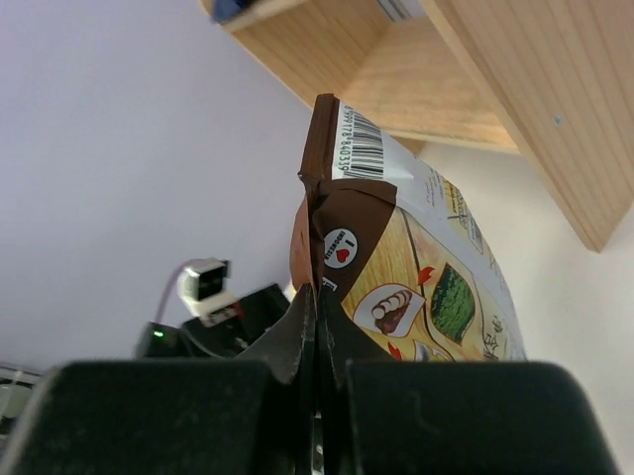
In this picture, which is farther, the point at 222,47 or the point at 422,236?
the point at 222,47

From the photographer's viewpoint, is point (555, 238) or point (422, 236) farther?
point (555, 238)

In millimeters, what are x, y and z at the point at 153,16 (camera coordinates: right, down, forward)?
(-281, -378, 642)

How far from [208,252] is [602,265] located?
0.682 m

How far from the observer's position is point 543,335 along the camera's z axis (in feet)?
1.525

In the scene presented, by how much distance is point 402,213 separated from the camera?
162mm

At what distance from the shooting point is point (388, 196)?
0.160 meters

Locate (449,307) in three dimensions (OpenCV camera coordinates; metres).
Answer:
(0.055, 0.028, 0.167)

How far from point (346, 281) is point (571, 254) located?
45.6 centimetres

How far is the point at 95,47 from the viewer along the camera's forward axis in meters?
0.621

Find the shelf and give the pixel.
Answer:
[473,91]

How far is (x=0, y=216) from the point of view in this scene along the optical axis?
0.635 meters

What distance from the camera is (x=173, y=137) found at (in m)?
0.719

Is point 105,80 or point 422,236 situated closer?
point 422,236

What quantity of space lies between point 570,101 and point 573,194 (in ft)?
0.327

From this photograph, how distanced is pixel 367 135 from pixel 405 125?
0.347 m

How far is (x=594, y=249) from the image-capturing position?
1.518ft

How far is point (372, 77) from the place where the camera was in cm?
61.0
